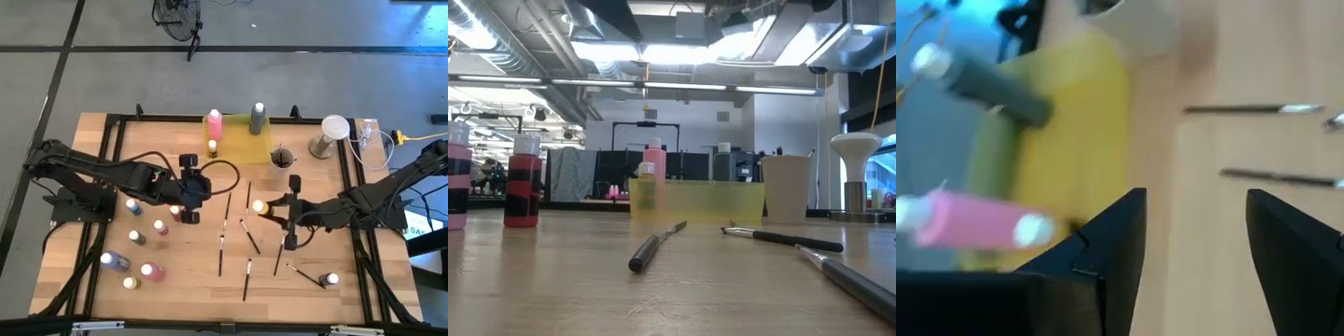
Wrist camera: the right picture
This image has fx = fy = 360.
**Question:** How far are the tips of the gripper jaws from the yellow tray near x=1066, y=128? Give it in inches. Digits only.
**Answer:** 15.1

